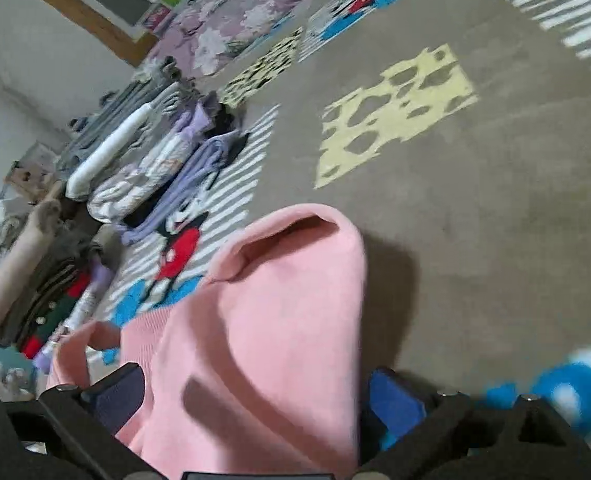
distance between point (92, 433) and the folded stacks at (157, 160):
51.7 cm.
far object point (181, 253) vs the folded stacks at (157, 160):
The folded stacks at (157, 160).
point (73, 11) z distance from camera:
150.0 cm.
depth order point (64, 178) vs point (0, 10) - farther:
Point (0, 10).
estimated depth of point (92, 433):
6.3 cm.
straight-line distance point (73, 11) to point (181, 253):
190.0 cm.
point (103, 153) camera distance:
51.2 cm.
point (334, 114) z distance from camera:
36.0 cm.
